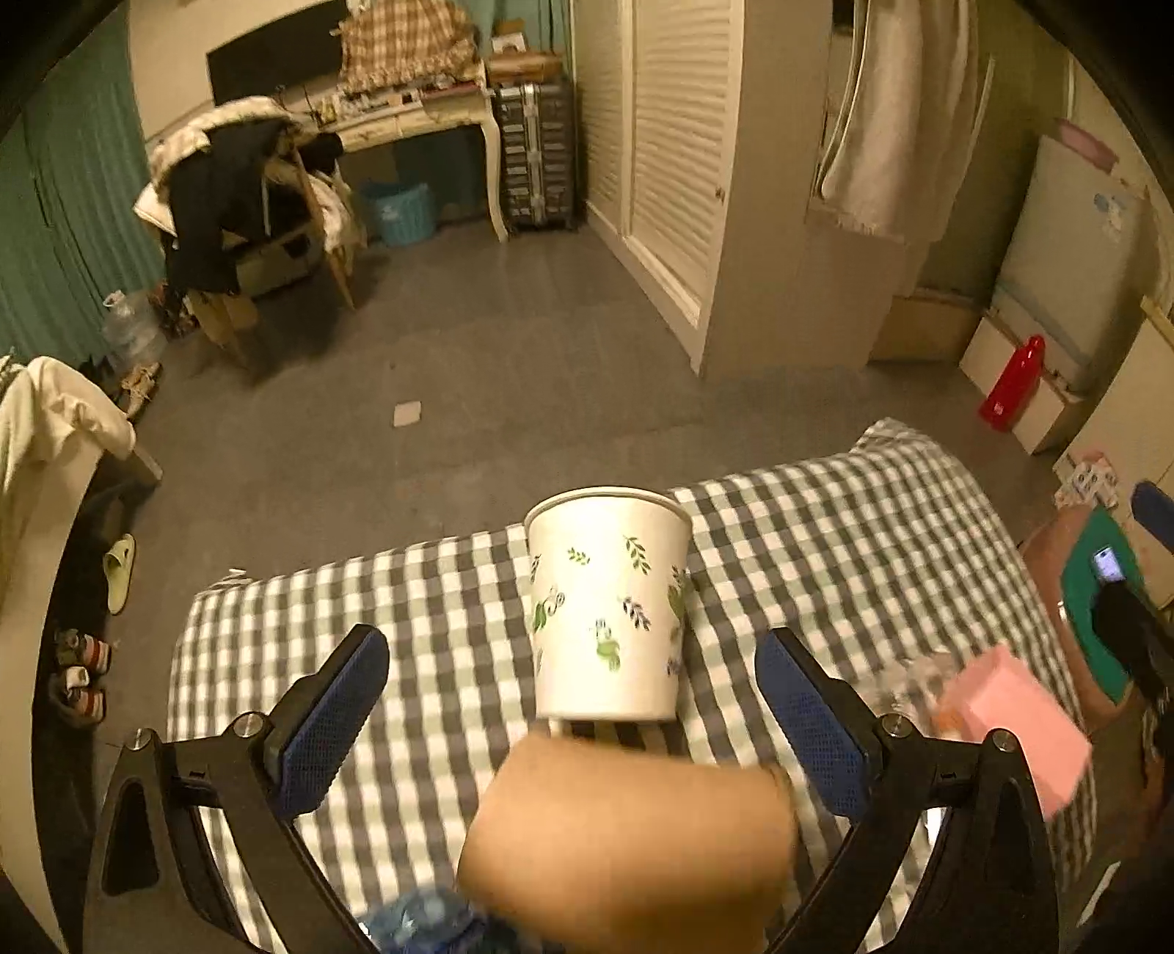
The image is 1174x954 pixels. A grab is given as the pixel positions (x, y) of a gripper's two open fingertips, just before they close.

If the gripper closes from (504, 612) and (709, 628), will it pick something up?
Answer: Yes

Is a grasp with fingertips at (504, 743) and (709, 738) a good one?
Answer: No

